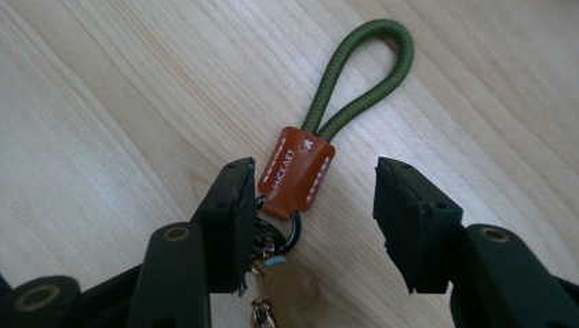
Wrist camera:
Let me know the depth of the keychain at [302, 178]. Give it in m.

It's about 0.129 m away.

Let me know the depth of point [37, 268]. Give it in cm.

Close to 14.3 cm.

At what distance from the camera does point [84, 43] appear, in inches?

5.7 in, roughly.

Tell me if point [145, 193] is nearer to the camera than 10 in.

yes

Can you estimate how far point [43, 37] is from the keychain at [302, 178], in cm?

It's about 14.4 cm.

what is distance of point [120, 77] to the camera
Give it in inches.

5.7 in.

